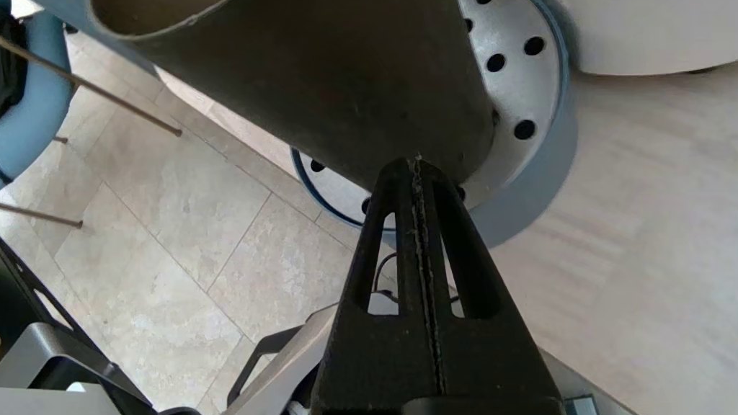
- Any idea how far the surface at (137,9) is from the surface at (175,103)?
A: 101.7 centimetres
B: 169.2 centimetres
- B
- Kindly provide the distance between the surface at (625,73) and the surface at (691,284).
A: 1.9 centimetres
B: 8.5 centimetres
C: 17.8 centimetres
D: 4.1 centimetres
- B
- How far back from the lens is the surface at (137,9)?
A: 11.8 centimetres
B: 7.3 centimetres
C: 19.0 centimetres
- A
